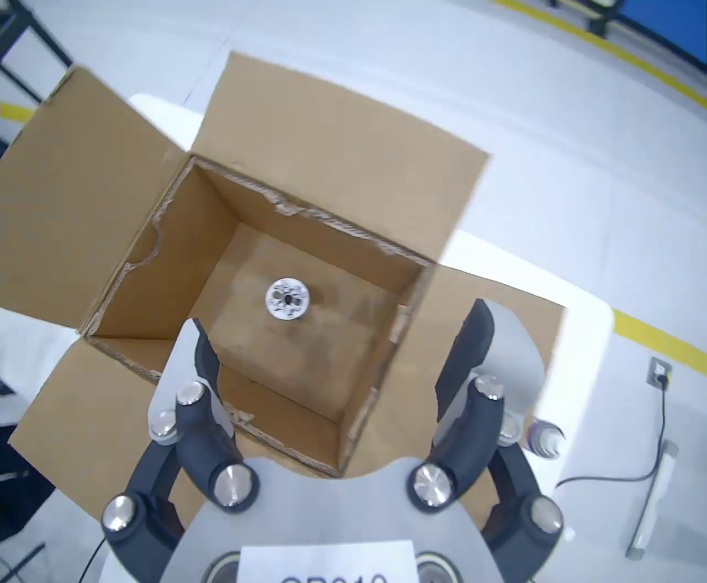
Camera-wise, the point at (489, 126) or the table located at (513, 269), which is closer?
The table located at (513, 269).

i need the depth for the open cardboard box located at (337, 167)
Report lengths in millimeters.
280 mm.

What is the Euclidean distance between the can located at (543, 438) and the open cardboard box located at (337, 167) in millimeters?
388 mm.

Camera distance of the can located at (543, 438) in millimeters?
299 mm.

Could you estimate how far the point at (49, 237) is from the camera in millimeters?
221 mm.

Does the point at (494, 349) or the point at (435, 105) sit farther from the camera?
The point at (435, 105).

